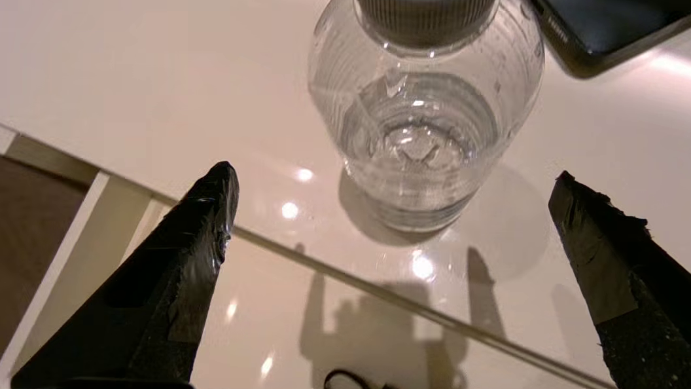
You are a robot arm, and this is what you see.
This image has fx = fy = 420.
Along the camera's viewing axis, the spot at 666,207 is 239 mm out.
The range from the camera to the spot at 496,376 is 335 mm.
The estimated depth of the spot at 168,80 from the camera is 306 mm.
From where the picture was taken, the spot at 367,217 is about 261 mm away.
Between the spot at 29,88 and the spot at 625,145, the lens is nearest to the spot at 625,145.
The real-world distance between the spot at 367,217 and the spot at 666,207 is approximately 175 mm.
